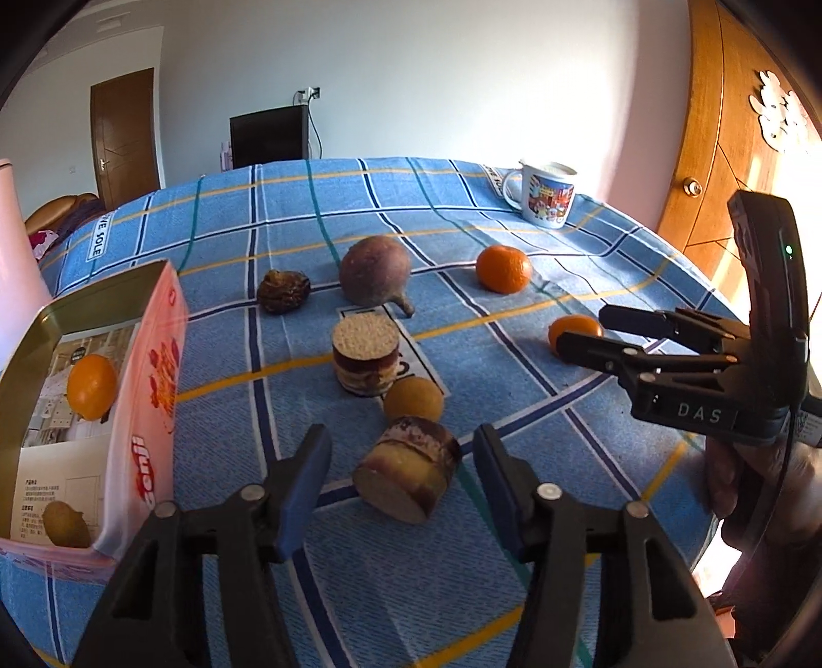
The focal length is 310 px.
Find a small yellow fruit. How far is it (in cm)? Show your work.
Location: (414, 400)
Endpoints: (382, 398), (444, 398)
Span in the image = 444 - 382 = 62 px
True span ≈ 2.8 cm
Depth = focal length * true span / span in the image = 310 * 2.8 / 62 = 14.0 cm
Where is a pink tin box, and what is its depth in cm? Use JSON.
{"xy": [149, 391], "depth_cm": 11.1}
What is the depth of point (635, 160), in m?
0.689
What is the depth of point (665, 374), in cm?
10.0
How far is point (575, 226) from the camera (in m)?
0.423
